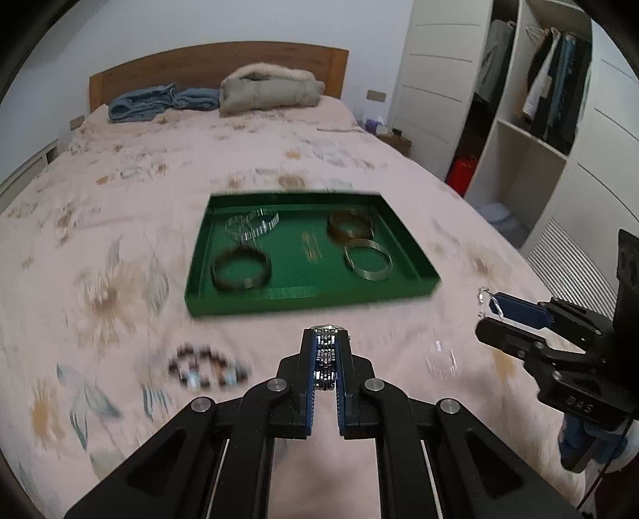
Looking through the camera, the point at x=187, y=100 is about 92.2 cm away.
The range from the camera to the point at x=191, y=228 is 33.3 cm.
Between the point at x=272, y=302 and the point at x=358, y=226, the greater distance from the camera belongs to the point at x=358, y=226.
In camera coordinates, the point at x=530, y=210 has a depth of 116.7 cm.
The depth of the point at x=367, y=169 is 61.6 cm.
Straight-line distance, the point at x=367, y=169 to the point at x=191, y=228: 47.4 cm.
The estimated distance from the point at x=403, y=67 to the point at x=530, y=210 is 142.7 cm.
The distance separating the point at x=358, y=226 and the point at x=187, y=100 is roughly 126.7 cm.
